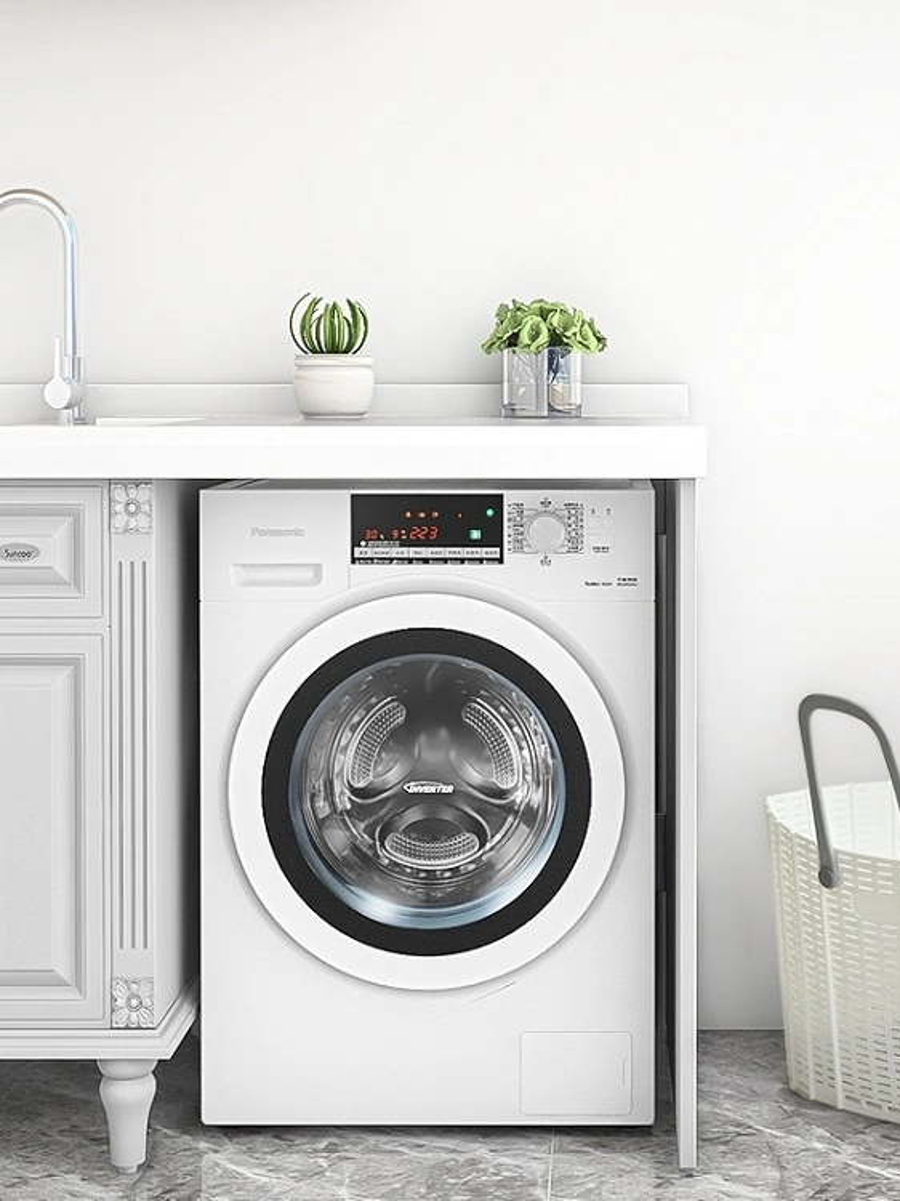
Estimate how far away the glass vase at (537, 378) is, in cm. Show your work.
Edges: (501, 384), (582, 384)
True span ≈ 12.5 cm
Apparent span = 582 − 501 = 81 px
Focal length ≈ 1580 px
Depth = focal length × true span / apparent span = 1580 × 12.5 / 81 = 243.8 cm
